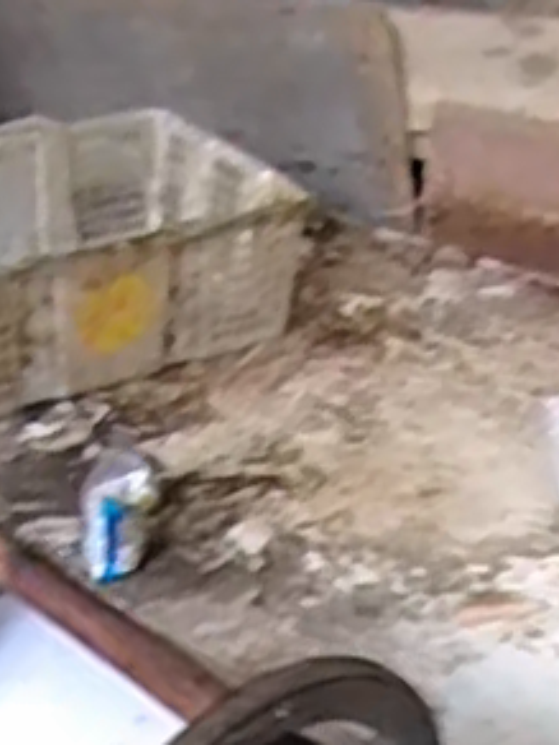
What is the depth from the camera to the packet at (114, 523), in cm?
119.1
